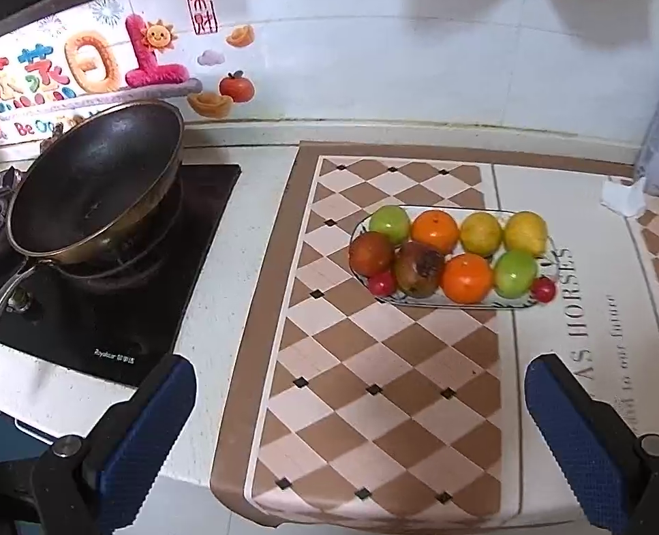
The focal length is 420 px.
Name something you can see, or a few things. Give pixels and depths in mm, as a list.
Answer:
- fruits [456, 265]: 465 mm
- plate [549, 258]: 494 mm
- wok [97, 183]: 599 mm

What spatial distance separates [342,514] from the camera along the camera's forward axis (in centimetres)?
38.3

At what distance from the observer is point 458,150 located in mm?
661

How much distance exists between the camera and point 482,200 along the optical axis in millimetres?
593

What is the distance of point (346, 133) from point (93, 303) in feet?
1.600

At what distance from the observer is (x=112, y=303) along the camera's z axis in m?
0.543

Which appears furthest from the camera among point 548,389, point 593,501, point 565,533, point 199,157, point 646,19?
point 565,533

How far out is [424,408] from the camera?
43.0 cm

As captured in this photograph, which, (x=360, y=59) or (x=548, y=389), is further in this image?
(x=360, y=59)

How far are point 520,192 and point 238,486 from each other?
1.859 ft

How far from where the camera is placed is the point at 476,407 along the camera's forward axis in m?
0.422

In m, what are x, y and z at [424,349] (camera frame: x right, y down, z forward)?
(0.109, 0.096, 0.471)

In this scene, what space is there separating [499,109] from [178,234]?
1.787 feet

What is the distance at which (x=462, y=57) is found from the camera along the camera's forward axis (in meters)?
0.535

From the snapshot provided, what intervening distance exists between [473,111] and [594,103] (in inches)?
8.37

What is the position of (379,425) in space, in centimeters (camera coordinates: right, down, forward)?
(5.1, 17.1, 42.5)

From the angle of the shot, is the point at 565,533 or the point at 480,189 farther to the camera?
the point at 565,533

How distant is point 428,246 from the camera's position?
47.2cm
